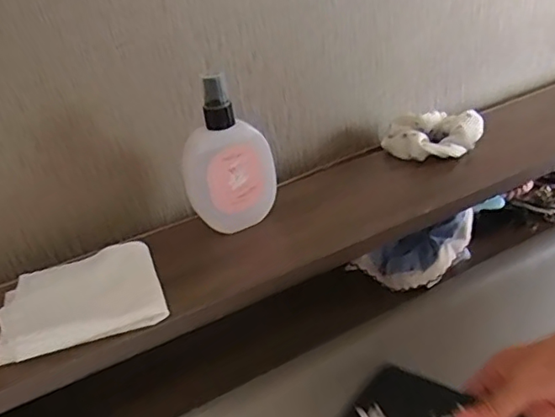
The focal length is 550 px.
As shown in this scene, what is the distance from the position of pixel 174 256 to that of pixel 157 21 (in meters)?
0.182

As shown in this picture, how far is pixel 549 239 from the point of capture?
1.804 ft

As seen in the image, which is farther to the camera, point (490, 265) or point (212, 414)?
point (490, 265)

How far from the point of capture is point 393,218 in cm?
44.0

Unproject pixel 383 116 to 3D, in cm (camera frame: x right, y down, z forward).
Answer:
(11.0, -9.4, 56.9)

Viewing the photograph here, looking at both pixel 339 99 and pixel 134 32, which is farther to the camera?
pixel 339 99

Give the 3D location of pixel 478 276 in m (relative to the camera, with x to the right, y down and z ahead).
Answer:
(0.190, 0.064, 0.516)

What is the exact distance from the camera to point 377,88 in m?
0.549

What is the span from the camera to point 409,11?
53.0 centimetres

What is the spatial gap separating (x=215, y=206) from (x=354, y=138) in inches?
7.32

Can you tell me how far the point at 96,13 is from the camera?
0.410 meters

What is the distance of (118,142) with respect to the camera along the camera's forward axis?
1.511ft

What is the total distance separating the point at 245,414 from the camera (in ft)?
1.464

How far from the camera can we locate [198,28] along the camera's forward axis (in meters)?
0.445

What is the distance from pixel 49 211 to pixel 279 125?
212 millimetres

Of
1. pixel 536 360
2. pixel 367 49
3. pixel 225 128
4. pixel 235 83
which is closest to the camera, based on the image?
pixel 536 360

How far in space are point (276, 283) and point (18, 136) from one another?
22.4 cm

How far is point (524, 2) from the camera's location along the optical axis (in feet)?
1.942

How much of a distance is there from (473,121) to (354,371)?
0.844ft

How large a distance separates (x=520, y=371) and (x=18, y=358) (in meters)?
0.326

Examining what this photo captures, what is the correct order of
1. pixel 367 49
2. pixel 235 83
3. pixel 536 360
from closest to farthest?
1. pixel 536 360
2. pixel 235 83
3. pixel 367 49

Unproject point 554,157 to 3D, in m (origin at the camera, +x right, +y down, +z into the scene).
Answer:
(0.254, -0.047, 0.501)

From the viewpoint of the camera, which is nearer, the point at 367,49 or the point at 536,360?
the point at 536,360
